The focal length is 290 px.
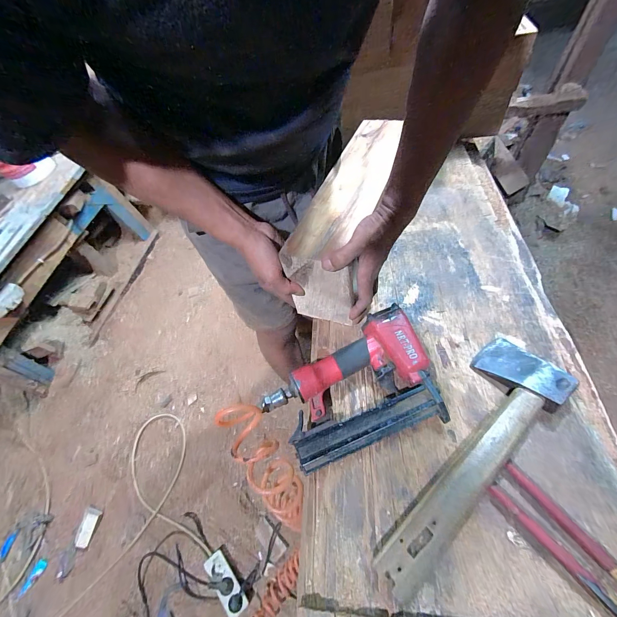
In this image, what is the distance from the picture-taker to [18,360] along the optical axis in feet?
3.662

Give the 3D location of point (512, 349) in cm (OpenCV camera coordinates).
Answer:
(30.7, 6.2, 44.0)

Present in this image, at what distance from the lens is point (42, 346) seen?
1166mm

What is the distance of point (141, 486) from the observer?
3.400 feet

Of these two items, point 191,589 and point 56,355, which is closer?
point 191,589

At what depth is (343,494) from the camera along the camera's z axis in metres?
0.368

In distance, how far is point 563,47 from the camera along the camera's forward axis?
1.056 metres

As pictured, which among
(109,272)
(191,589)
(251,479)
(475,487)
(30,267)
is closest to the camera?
(475,487)

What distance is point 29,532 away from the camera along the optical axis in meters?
1.037

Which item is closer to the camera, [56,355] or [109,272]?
[56,355]

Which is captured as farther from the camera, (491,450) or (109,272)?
(109,272)

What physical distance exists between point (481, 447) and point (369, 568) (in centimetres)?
19.0

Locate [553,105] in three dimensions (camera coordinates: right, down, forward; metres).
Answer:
(0.947, -0.784, 1.132)

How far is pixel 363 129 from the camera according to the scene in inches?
23.23

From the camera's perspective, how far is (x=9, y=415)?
1215 mm

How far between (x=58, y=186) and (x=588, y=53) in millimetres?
2019

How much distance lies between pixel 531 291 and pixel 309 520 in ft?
1.679

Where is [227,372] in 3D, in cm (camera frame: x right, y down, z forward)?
(-32.8, 25.7, 118.1)

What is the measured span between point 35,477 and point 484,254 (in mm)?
1681

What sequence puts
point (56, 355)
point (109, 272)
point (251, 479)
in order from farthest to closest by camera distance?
1. point (109, 272)
2. point (56, 355)
3. point (251, 479)

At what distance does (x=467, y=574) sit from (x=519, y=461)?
14.2 cm

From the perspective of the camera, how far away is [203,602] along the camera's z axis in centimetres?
85.4

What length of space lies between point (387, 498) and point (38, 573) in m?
1.348
